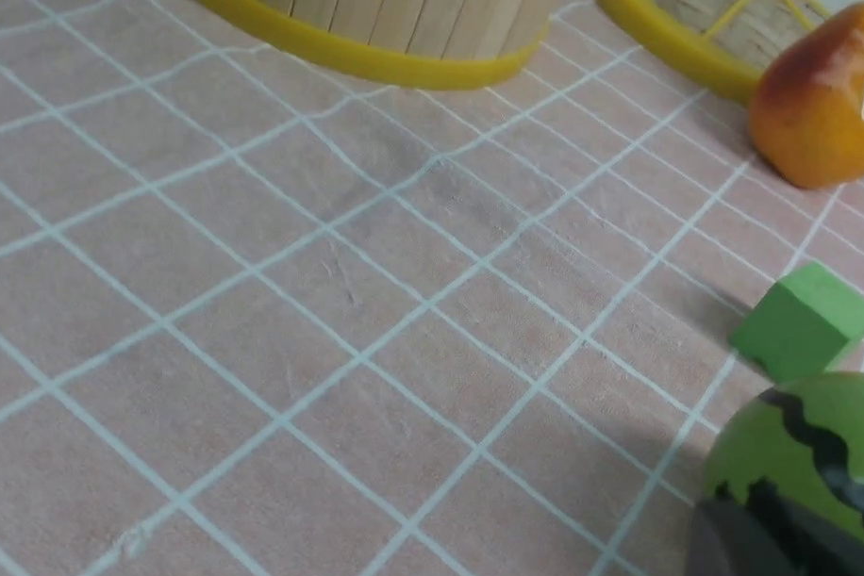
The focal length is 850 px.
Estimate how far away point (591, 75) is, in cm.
47.6
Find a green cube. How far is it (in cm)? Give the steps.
Location: (812, 319)
Edge pixels: (767, 374), (843, 282)
Size in the image = sqrt((843 - 767)**2 + (374 - 282)**2) = 119 px
Physical size ~ 4.6 cm
Depth = focal length * physical size / size in the image = 850 * 4.6 / 119 = 32.9 cm
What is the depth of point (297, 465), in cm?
23.8
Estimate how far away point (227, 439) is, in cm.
23.6
